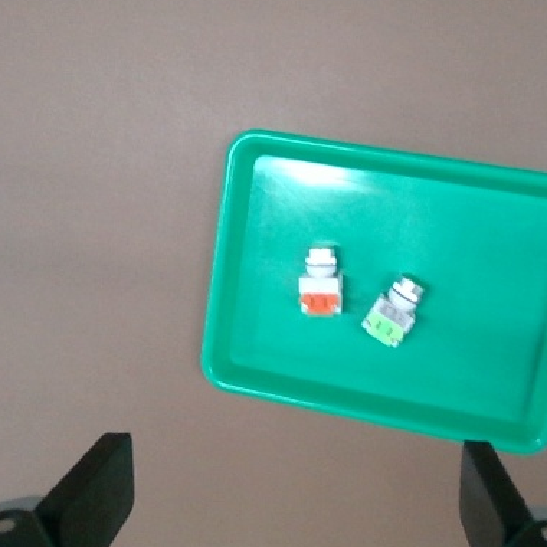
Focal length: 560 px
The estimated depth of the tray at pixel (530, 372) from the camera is fifty-two centimetres.
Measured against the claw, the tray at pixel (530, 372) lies right.
